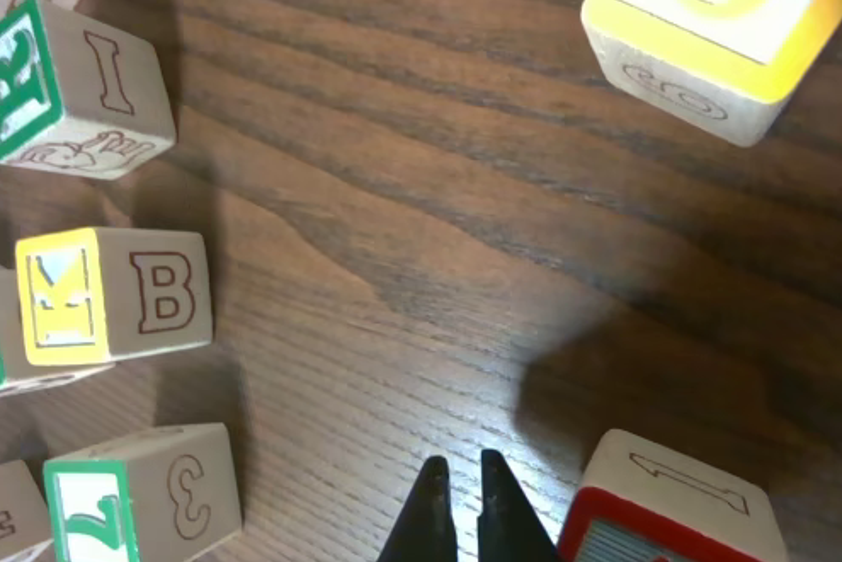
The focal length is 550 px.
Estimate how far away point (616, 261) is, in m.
0.105
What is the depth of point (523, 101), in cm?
11.0
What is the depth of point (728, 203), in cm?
9.7
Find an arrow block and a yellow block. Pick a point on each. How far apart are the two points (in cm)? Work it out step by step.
Arrow block: at (662, 508), depth ≈ 7.9 cm
Yellow block: at (60, 280), depth ≈ 12.3 cm
Offset in the image plane ≈ 12.3 cm
Depth offset = 12.3 − 7.9 = 4.4 cm
Distance = √(offset in the image plane² + depth offset²) = √(12.3² + 4.4²) = 13.1 cm
